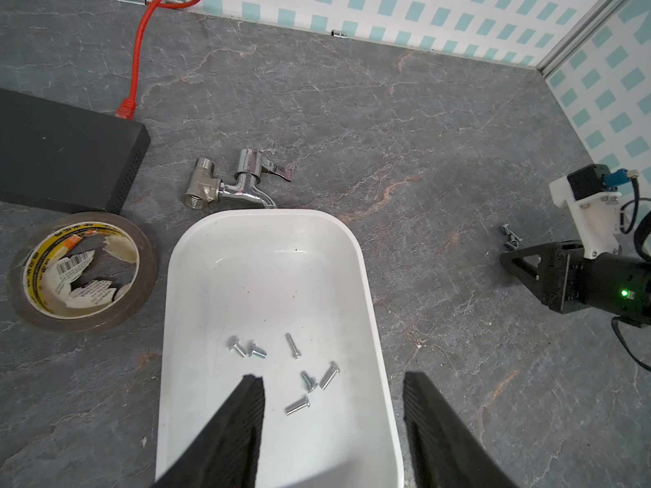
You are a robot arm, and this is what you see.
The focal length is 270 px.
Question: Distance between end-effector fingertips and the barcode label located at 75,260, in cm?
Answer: It measures 27.1 cm.

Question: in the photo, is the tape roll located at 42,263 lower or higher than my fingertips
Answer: The tape roll located at 42,263 is higher in the photo.

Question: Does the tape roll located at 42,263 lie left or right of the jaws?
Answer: Left, I think.

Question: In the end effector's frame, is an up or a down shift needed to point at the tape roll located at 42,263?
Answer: You'd move down.

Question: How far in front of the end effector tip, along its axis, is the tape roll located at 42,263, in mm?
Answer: Close to 138 mm.

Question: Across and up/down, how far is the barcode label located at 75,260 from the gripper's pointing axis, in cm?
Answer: Move 22.6 cm left and 3.8 cm down.

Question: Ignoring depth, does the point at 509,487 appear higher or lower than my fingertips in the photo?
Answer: The point at 509,487 is lower in the photo.

